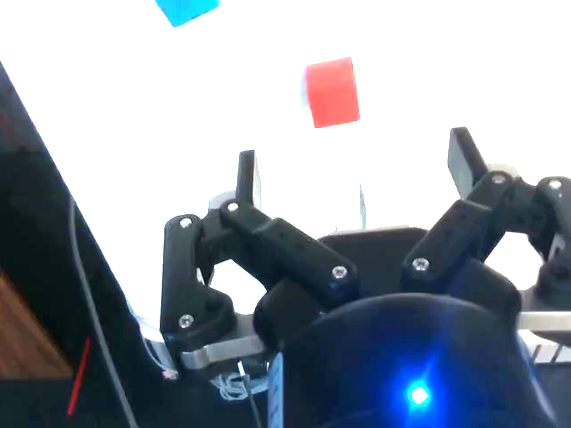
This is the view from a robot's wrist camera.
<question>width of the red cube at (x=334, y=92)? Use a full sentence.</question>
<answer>The breadth of the red cube at (x=334, y=92) is about 4.7 cm.</answer>
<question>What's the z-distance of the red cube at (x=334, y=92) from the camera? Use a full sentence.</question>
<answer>Judging by eye, the red cube at (x=334, y=92) is 53.9 cm from the camera.</answer>
